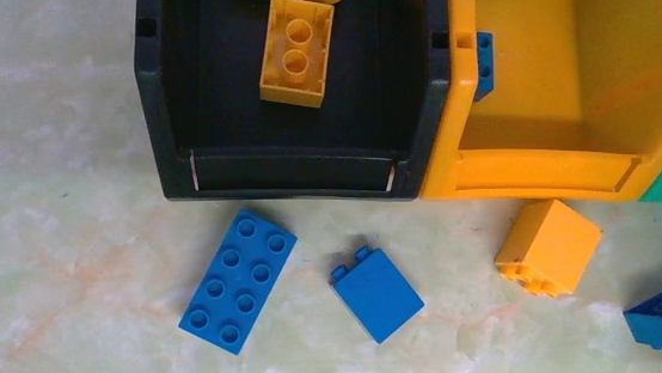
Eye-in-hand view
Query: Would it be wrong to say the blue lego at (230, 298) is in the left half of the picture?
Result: No
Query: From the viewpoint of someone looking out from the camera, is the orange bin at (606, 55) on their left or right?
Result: Right
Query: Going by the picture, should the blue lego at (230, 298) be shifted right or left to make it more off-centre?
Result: Left
